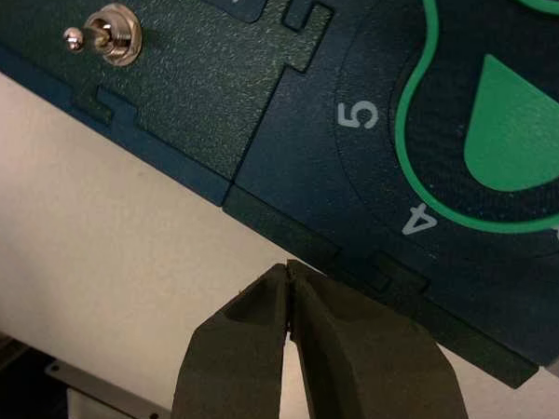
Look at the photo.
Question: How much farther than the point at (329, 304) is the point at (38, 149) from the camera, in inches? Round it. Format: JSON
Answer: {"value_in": 6}

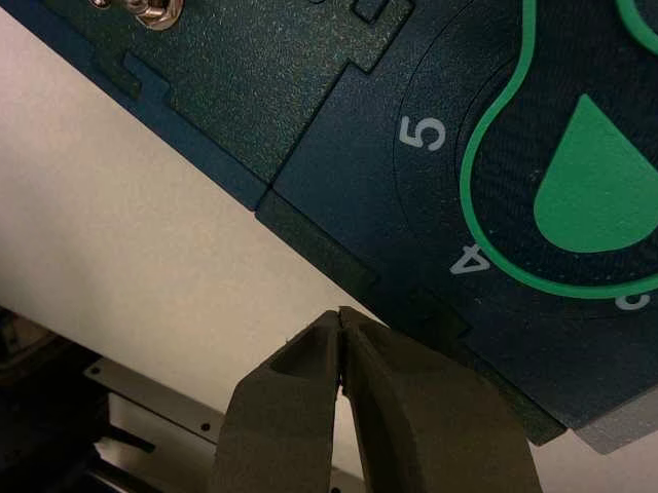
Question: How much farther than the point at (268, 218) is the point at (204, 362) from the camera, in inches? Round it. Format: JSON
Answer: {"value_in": 6}

